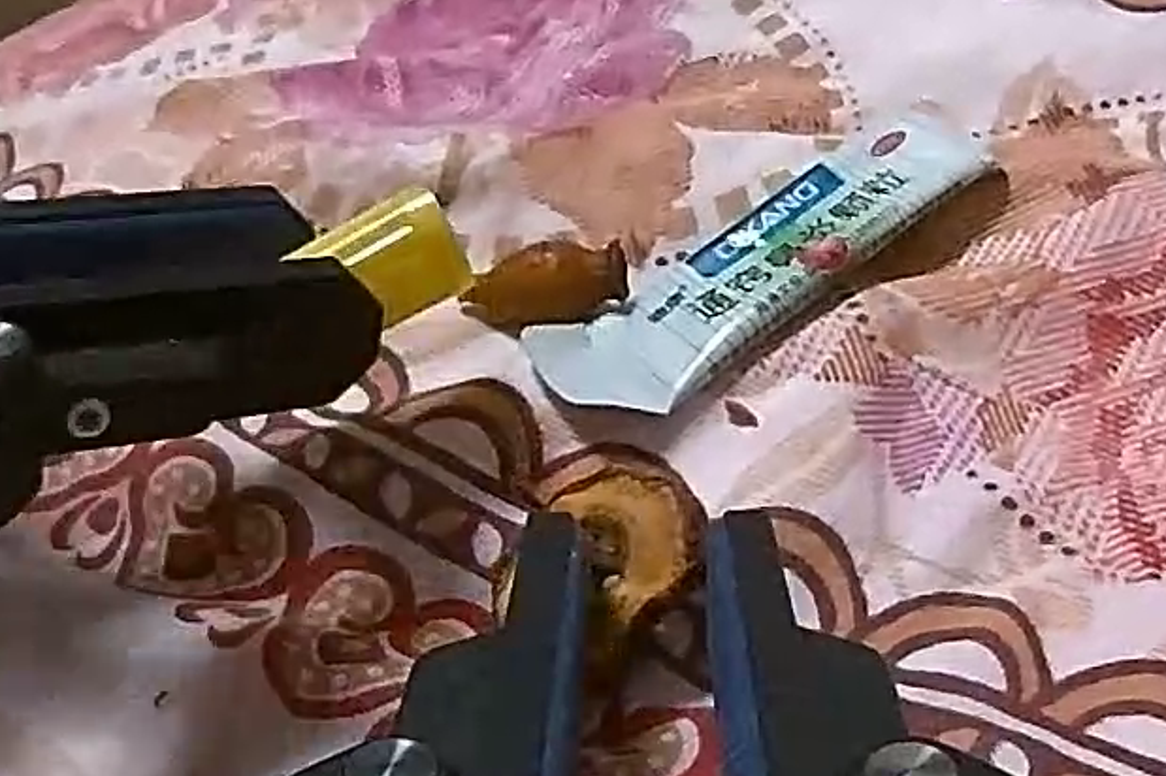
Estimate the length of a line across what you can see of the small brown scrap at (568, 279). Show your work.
Actual size ≈ 2.6 cm
Edges: (462, 302), (630, 267)
Size in pixels = √((630 - 462)² + (302 - 267)²) = 172 px
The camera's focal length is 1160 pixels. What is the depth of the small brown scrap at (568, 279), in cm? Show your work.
Distance = focal length · actual size / size in pixels = 1160 · 2.6 / 172 = 17.5 cm
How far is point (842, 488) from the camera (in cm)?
14.2
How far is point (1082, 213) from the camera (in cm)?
16.7
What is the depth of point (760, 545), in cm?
11.4
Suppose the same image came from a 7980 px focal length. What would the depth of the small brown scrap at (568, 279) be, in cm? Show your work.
Distance = focal length · actual size / size in pixels = 7980 · 2.6 / 172 = 120.6 cm
